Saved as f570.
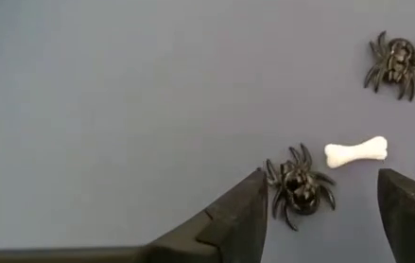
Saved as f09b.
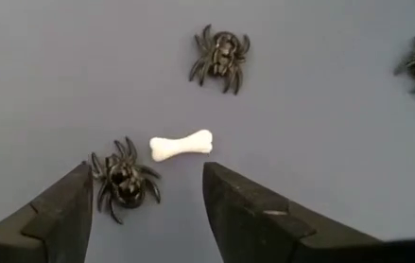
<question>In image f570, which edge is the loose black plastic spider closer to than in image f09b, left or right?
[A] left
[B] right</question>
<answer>B</answer>
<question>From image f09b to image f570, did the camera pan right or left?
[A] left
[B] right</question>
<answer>A</answer>
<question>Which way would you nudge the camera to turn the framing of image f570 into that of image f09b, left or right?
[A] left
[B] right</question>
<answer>B</answer>
